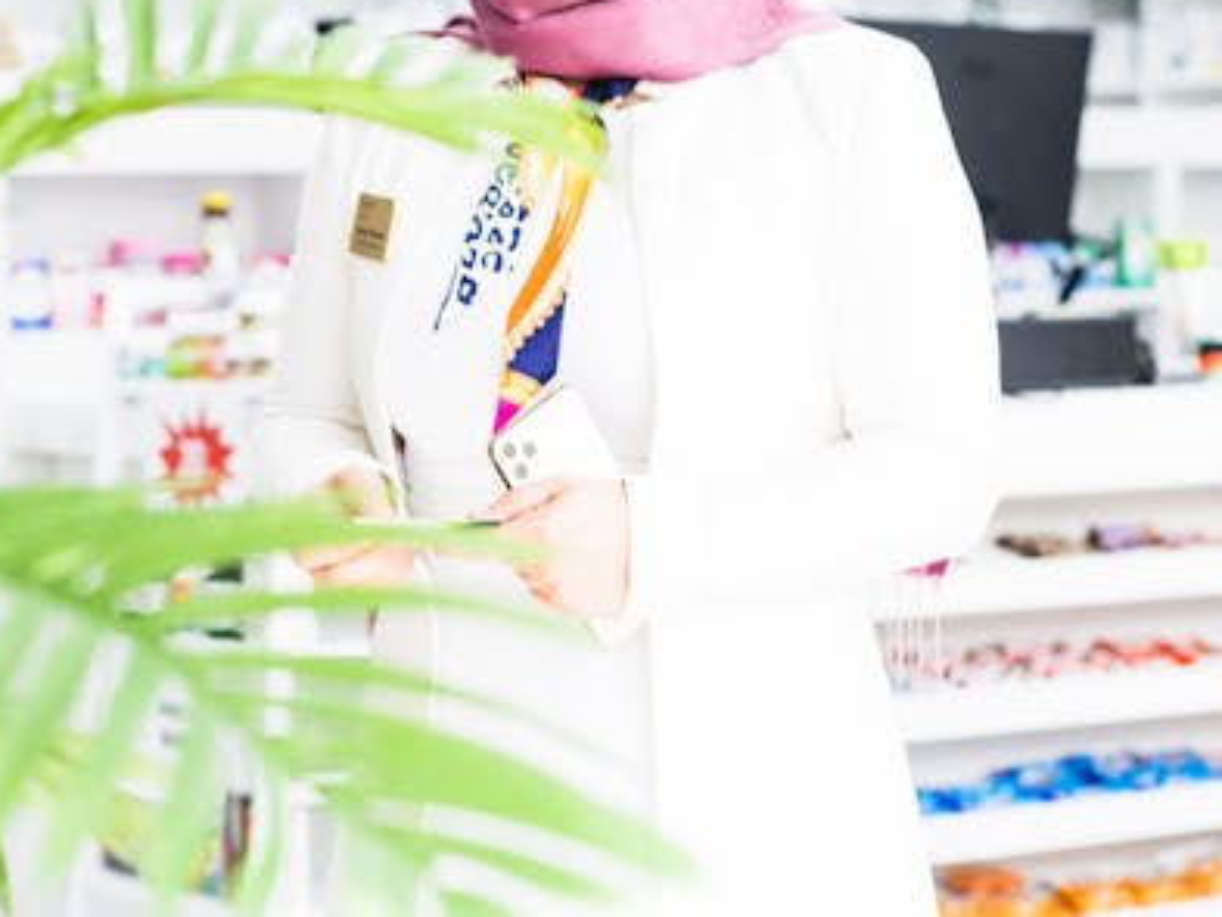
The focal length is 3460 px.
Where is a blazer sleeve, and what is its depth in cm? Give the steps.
Location: (881, 393)
Opposite edges: (763, 598), (931, 76)
Size in the image = √((931 - 763)² + (598 - 76)²) = 548 px
Physical size ≈ 37.2 cm
Depth = focal length × physical size / size in the image = 3460 × 37.2 / 548 = 234.9 cm
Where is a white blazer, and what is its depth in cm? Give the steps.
Location: (738, 427)
Opposite edges: (651, 91), (869, 912)
Size in the image = √((869 - 651)² + (912 - 91)²) = 849 px
Physical size ≈ 59.0 cm
Depth = focal length × physical size / size in the image = 3460 × 59.0 / 849 = 240.4 cm
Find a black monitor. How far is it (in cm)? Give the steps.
Location: (1012, 119)
Opposite edges: (977, 26), (1055, 240)
Size in the image = √((1055 - 977)² + (240 - 26)²) = 228 px
Physical size ≈ 29.4 cm
Depth = focal length × physical size / size in the image = 3460 × 29.4 / 228 = 446.2 cm
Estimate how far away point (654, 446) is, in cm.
239.4
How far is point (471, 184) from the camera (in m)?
2.51
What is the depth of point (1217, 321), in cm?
513.6
